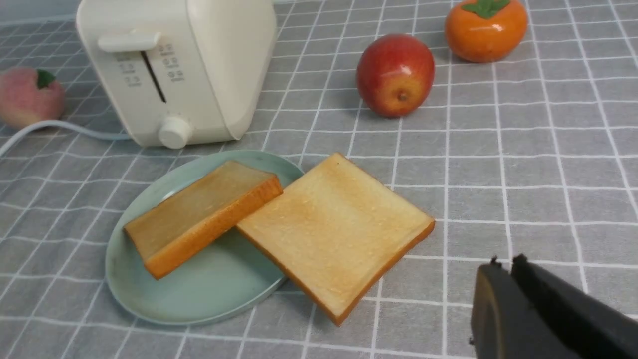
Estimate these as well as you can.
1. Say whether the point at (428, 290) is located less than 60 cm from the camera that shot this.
yep
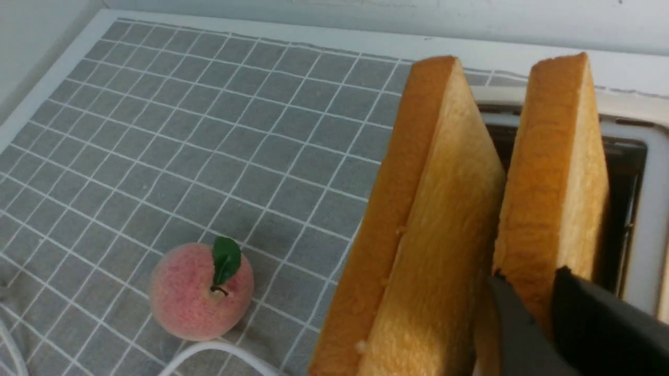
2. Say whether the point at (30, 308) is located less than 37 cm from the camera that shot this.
nope
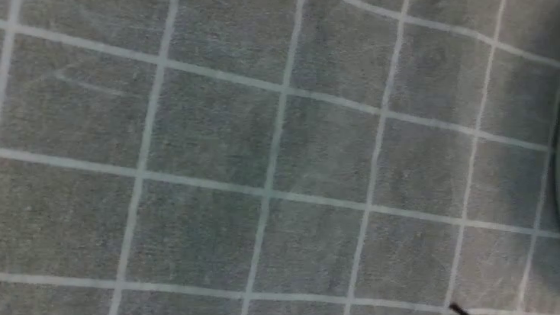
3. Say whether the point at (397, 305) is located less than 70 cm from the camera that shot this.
yep
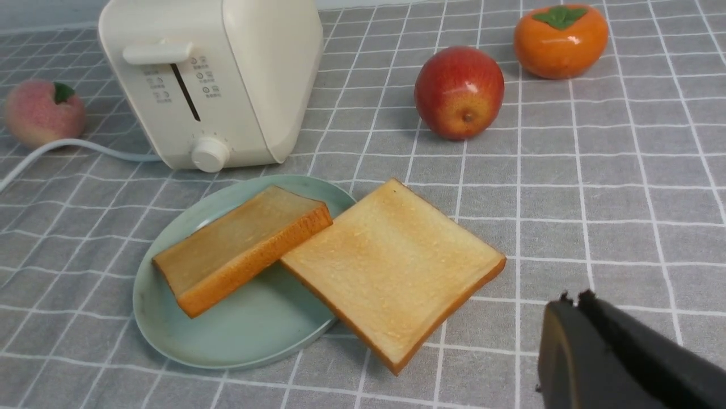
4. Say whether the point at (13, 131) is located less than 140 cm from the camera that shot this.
yep
